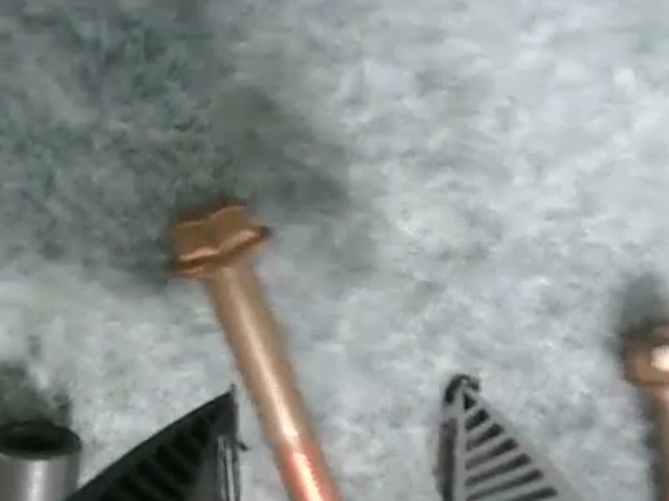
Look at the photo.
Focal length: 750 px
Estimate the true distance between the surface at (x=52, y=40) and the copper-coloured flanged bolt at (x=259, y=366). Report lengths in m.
Roughly 0.070 m.
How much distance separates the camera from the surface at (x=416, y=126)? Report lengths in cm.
Roughly 15.4 cm.
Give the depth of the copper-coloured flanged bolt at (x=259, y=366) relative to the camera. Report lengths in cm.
Roughly 13.9 cm.
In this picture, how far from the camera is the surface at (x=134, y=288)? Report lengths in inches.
Roughly 5.5 in.
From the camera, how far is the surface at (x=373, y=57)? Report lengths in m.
Roughly 0.151 m.
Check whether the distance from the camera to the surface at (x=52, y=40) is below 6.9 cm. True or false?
False.
